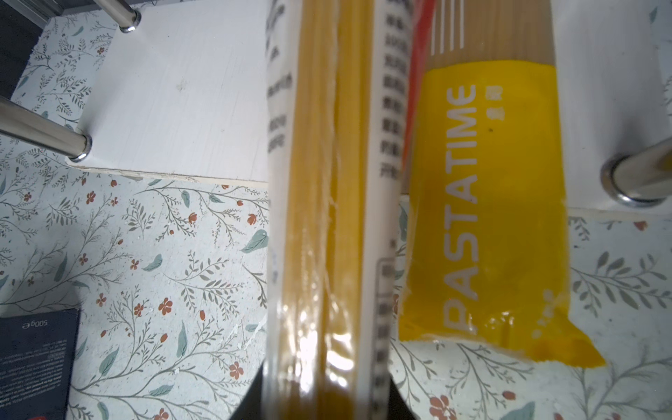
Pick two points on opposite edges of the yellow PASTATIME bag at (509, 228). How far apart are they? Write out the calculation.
Actual span: about 14.8 cm
Edge pixels: (500, 347), (524, 61)
Span in the image = sqrt((524 - 500)^2 + (347 - 61)^2) = 287 px
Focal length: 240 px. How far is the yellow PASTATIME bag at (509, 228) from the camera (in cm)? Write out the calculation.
Distance from the camera = focal length * actual span / span in the image = 240 * 14.8 / 287 = 12.4 cm
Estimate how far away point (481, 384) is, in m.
0.180
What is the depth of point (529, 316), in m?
0.108
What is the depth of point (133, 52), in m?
0.273
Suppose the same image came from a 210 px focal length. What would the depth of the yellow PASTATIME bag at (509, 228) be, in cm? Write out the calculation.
Distance from the camera = focal length * actual span / span in the image = 210 * 14.8 / 287 = 10.8 cm
